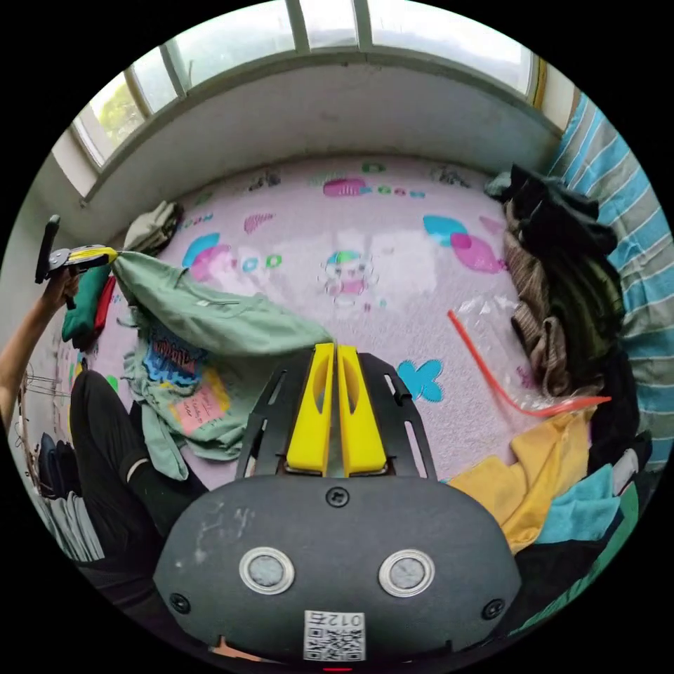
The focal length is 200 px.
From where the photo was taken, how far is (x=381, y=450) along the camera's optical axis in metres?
0.062

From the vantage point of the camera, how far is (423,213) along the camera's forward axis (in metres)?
0.496

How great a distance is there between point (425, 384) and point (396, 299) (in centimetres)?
18.8

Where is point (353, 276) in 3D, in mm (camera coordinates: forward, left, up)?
(437, -36, 155)

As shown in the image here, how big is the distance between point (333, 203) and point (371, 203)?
11.8 cm

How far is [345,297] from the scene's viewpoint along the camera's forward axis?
0.422 m

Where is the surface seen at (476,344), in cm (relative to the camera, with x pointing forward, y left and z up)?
(36.9, -30.1, -0.1)

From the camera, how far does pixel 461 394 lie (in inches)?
13.51

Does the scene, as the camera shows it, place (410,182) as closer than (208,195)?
Yes

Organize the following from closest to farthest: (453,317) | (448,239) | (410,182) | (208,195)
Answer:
(453,317) → (448,239) → (410,182) → (208,195)

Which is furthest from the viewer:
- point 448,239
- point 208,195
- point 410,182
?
point 208,195

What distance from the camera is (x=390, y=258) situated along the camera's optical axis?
447 millimetres

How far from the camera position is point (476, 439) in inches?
12.33

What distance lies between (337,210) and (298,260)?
0.220 meters

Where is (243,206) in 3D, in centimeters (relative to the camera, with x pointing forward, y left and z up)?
(58.1, 35.1, 50.8)

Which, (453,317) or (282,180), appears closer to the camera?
(453,317)

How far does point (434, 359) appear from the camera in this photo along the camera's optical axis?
368mm

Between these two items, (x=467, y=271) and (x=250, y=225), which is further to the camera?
(x=250, y=225)

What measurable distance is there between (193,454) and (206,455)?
0.244 feet

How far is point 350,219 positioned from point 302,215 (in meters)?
0.147

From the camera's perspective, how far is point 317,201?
0.539m

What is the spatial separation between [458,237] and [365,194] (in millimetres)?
324

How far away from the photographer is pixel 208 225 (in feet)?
1.888
